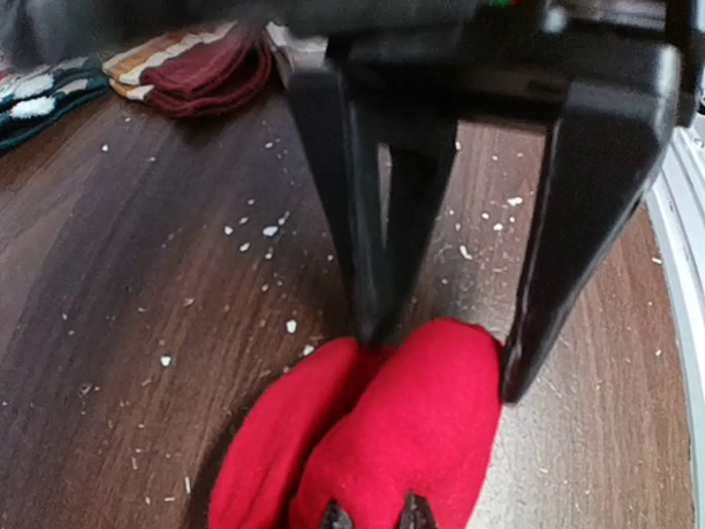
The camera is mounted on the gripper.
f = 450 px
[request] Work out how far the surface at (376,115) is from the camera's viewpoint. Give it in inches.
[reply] 4.4
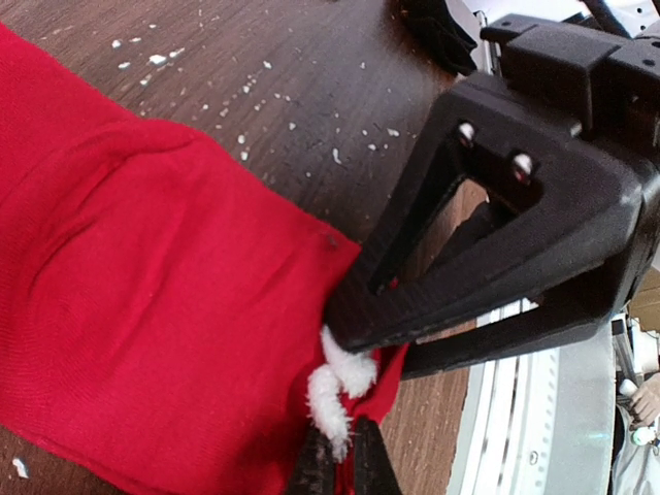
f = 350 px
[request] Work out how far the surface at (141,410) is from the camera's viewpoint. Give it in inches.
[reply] 2.5
